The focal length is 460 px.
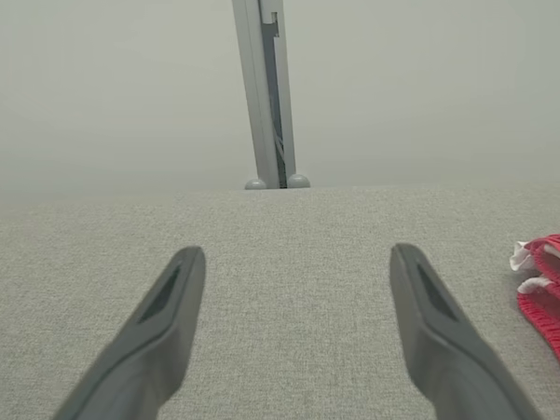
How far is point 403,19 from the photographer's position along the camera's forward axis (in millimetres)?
654

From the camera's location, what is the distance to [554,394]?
23.9 cm

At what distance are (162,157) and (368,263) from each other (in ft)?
1.755

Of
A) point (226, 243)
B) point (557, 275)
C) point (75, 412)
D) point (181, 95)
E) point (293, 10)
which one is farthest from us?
point (181, 95)

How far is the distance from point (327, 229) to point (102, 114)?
51.9cm

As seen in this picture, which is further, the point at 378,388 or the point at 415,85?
the point at 415,85

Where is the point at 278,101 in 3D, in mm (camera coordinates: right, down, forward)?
(-3, -175, 741)

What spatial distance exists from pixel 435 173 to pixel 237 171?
33.8 cm

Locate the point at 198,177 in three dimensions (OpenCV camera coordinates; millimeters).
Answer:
(-143, -57, 806)

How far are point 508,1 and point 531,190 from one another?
33.1 cm

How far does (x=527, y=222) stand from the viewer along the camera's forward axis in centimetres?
38.9

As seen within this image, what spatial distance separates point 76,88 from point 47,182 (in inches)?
7.68

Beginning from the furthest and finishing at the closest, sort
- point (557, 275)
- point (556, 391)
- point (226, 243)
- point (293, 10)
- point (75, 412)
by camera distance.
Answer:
1. point (293, 10)
2. point (226, 243)
3. point (557, 275)
4. point (556, 391)
5. point (75, 412)

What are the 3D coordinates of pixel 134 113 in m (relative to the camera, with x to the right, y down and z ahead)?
(-0.237, -0.158, 0.755)

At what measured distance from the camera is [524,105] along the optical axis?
69.7cm

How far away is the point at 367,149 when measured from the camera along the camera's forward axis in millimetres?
763

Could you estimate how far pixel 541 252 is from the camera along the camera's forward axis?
0.280 meters

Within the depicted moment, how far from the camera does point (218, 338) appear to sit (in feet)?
0.958

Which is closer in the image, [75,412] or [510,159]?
[75,412]

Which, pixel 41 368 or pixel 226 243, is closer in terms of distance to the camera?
pixel 41 368

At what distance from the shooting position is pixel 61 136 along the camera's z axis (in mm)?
786

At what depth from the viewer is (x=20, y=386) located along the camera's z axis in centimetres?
27.4

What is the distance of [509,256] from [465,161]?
0.445 metres
